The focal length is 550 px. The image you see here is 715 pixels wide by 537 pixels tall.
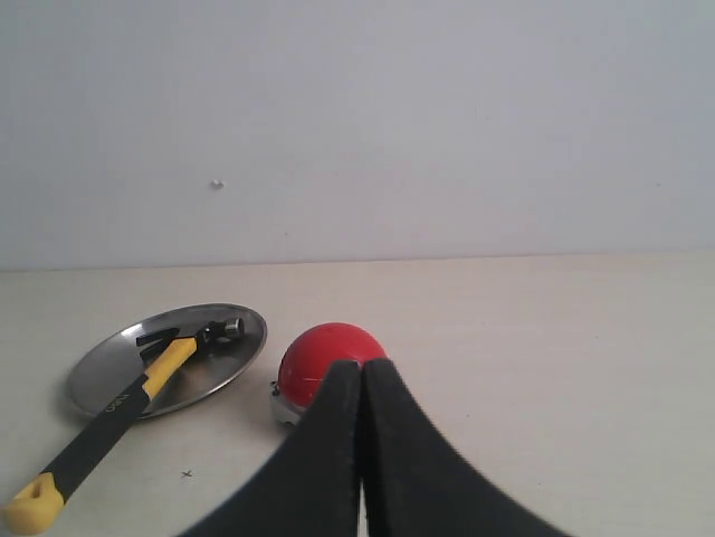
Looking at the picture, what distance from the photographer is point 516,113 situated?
634 mm

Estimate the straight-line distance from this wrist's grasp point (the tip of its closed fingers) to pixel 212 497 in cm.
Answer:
34.2

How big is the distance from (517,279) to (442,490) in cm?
61.2

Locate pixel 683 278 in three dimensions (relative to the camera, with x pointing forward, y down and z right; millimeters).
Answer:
(596, 33, 351)

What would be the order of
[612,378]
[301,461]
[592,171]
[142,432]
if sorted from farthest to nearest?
[592,171] → [142,432] → [612,378] → [301,461]

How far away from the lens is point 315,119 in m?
0.710

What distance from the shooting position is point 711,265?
2.001ft

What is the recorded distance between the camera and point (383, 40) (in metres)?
0.640

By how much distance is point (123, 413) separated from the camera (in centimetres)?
43.5

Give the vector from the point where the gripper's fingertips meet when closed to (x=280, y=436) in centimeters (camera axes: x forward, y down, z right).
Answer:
(33.6, 12.2, -6.4)

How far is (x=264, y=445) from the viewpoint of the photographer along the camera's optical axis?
45.1 cm

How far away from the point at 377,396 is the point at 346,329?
1.150ft

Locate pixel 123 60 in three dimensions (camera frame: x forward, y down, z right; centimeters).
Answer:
(75.5, -25.3, -31.6)

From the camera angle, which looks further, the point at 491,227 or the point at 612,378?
the point at 491,227

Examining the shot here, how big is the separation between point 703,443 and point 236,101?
62.4 centimetres

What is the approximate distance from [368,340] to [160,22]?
0.525m

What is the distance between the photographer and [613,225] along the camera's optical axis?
2.168 feet

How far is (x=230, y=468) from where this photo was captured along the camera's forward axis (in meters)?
0.434

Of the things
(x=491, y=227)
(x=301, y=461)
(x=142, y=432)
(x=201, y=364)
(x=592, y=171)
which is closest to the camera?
(x=301, y=461)

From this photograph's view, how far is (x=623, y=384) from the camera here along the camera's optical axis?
1.479 feet

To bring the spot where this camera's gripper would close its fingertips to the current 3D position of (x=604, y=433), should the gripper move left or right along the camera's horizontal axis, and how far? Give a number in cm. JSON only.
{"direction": "right", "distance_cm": 17.9}

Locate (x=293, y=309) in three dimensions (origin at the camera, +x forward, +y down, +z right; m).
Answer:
(0.678, 0.076, -0.077)

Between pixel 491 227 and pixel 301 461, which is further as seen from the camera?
pixel 491 227

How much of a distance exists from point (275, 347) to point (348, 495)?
54.0cm

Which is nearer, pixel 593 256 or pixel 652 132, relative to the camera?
pixel 652 132

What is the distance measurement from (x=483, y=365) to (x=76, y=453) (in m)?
0.334

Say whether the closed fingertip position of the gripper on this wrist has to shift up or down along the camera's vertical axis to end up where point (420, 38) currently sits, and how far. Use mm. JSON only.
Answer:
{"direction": "up", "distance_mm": 270}
